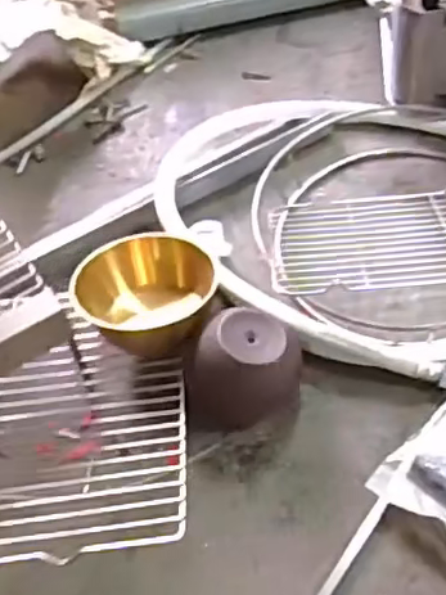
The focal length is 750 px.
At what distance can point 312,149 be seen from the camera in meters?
0.837

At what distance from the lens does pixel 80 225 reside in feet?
2.591

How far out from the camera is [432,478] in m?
0.581

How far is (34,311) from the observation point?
59.5 cm

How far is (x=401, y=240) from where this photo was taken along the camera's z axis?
69.9 cm

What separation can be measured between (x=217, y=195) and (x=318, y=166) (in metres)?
0.115

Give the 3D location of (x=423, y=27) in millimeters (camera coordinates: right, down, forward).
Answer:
(205, -274, 761)

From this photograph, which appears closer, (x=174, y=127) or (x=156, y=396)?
(x=156, y=396)

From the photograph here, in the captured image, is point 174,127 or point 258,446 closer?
point 258,446

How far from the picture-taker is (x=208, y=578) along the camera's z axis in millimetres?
571

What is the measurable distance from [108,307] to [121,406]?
0.295 ft

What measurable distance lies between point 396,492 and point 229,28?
668mm

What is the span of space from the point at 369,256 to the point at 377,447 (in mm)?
175

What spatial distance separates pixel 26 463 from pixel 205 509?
0.536ft

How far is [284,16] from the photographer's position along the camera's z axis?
0.972m

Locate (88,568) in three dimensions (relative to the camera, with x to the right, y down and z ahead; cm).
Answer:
(-10.4, 21.1, 58.7)

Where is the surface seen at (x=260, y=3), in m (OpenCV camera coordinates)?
(0.050, -0.376, 0.978)

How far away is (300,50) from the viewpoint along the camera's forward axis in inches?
37.35

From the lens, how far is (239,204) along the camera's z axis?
31.55 inches

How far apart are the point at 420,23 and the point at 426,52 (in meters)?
0.029
